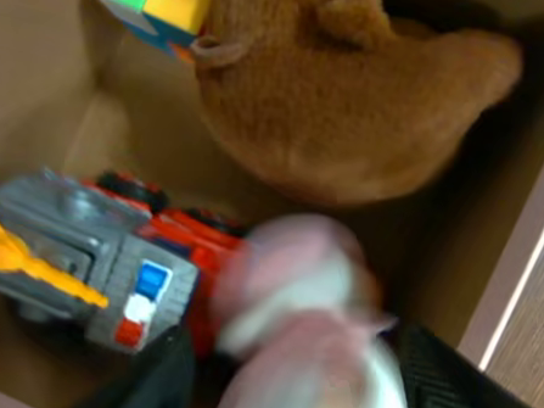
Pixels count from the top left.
**Is a brown plush in the frame?**
Yes.

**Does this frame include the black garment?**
No.

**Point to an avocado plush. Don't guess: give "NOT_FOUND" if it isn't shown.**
NOT_FOUND

**Locate a blurred pink-white toy with one point. Don't guess: give "NOT_FOUND" if it isn't shown.**
x=298, y=295

**Is it more than 9 cm from the camera to the surface at x=358, y=156?**
Yes.

